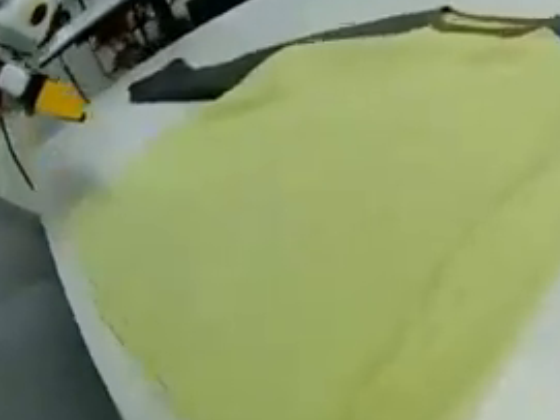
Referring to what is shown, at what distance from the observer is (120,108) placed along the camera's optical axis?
0.573 metres

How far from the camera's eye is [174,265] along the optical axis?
266 millimetres

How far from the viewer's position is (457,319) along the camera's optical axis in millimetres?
164

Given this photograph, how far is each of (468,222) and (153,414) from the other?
0.597 ft

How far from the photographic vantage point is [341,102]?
329 mm

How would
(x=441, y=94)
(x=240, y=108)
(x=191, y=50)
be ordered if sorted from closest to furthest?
(x=441, y=94)
(x=240, y=108)
(x=191, y=50)

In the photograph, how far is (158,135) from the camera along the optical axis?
1.420 ft

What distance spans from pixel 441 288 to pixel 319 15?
46.6cm

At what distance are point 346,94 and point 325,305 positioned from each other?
0.196m

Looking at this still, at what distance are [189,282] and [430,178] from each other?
149 mm

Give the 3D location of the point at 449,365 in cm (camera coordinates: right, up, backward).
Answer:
(6.4, -6.0, -15.1)

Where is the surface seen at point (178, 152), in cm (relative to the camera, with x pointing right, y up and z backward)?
(-9.0, 5.1, -37.7)

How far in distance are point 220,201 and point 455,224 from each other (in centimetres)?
15.7

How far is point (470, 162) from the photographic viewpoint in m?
0.228

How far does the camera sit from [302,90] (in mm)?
365

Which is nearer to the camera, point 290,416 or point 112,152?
point 290,416

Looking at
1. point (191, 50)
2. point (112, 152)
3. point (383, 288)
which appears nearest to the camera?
point (383, 288)

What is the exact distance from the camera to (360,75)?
350 mm

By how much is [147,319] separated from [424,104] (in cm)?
22.6

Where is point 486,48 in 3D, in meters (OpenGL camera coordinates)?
(0.160, 0.140, -0.317)

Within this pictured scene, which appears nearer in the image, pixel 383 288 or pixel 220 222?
pixel 383 288

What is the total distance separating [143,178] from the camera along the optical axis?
370 millimetres

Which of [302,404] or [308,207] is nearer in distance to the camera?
[302,404]
